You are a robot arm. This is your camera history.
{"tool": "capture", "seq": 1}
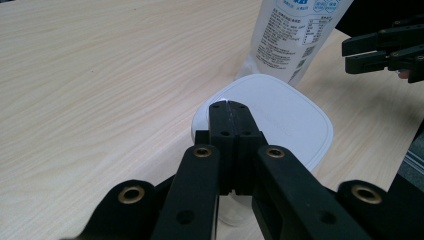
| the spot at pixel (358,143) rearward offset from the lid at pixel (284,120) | 14.7 centimetres |
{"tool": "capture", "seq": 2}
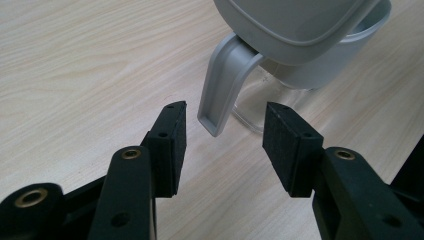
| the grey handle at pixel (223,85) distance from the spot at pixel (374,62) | 23.7 centimetres |
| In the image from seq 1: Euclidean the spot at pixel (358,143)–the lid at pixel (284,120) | 21.0 centimetres |
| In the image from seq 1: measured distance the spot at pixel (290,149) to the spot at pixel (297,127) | 1.8 centimetres |
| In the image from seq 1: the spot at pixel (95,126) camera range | 24.6 centimetres |
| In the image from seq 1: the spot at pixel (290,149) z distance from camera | 12.5 centimetres |
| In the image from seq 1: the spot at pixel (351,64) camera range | 26.4 centimetres |
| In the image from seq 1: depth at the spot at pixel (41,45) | 31.3 centimetres |
